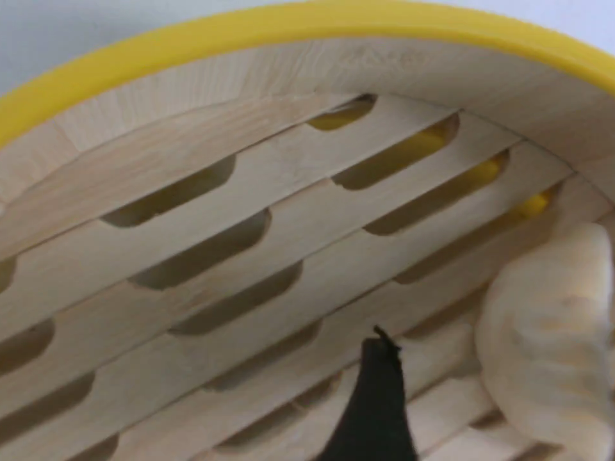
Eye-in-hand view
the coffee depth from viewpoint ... No coffee in this image.
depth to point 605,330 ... 12.3 centimetres.
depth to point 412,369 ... 13.5 centimetres.
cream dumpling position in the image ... 551,301
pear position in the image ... Not in frame.
